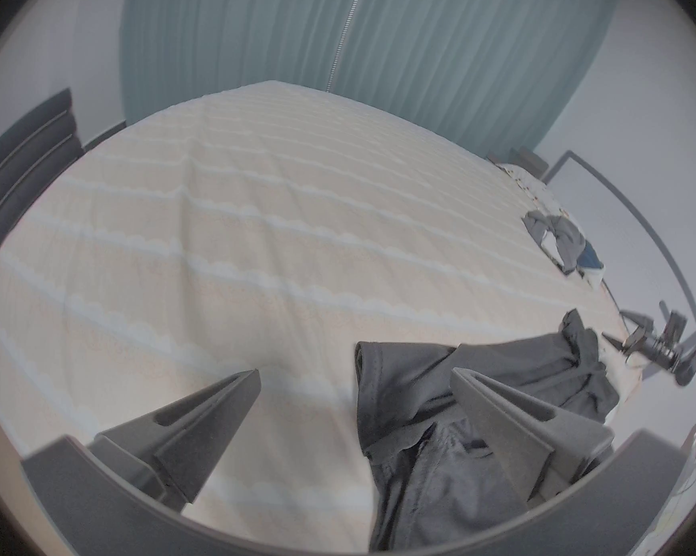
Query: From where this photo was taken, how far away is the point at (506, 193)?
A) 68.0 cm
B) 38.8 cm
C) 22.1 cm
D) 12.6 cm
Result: A
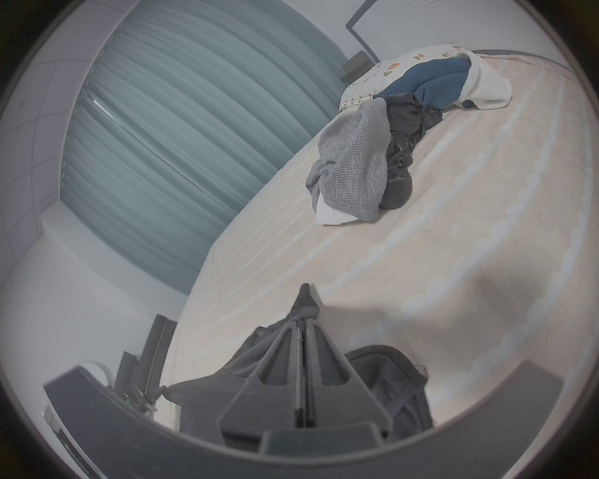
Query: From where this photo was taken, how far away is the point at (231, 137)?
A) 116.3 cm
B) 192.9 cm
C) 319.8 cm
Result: A
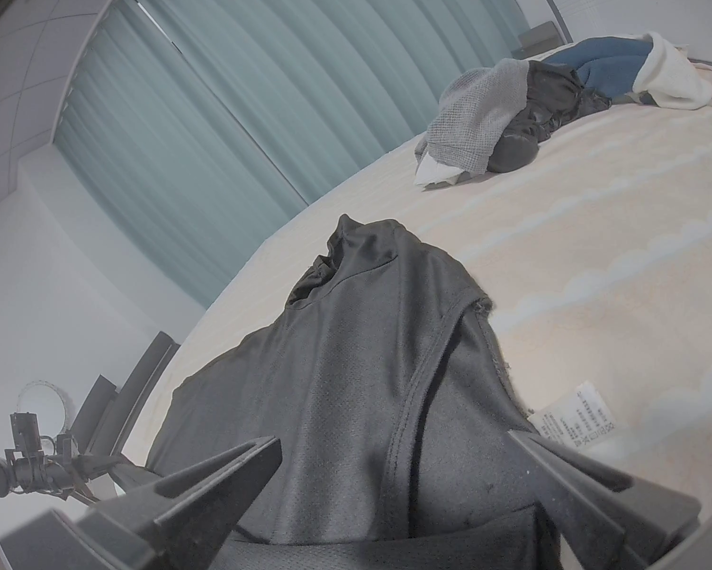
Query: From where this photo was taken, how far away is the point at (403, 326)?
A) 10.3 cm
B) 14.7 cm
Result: B
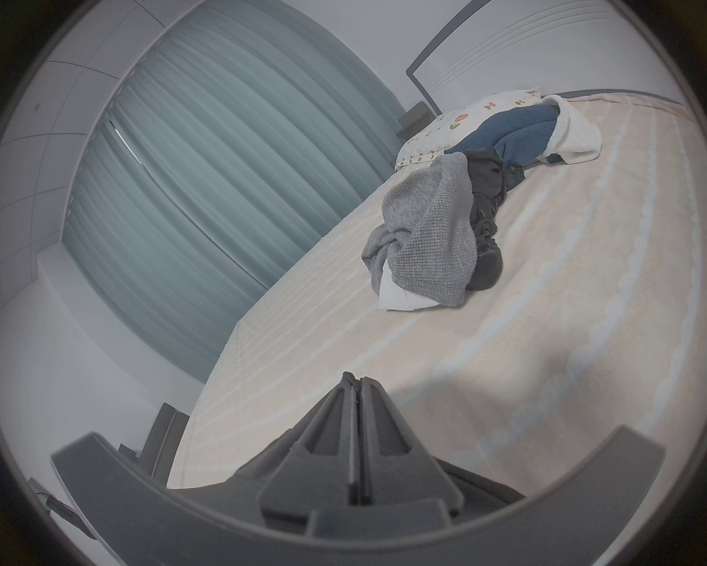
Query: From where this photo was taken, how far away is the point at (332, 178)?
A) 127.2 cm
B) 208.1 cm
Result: A
